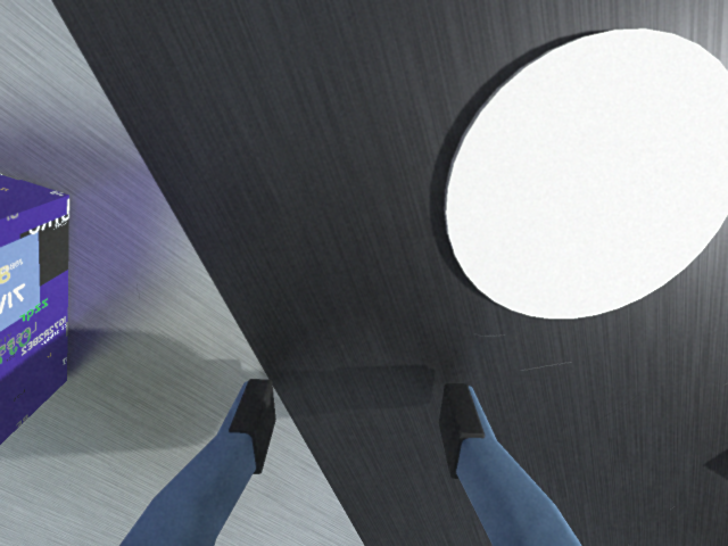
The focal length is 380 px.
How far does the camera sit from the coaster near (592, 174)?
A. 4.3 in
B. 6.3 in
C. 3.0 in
A

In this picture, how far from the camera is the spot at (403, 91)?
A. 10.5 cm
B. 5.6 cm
A

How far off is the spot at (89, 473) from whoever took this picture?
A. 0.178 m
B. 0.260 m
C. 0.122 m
A

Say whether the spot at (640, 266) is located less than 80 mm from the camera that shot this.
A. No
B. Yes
A

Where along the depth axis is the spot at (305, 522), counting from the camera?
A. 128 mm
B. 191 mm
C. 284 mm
B

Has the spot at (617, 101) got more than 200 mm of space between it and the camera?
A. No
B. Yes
A

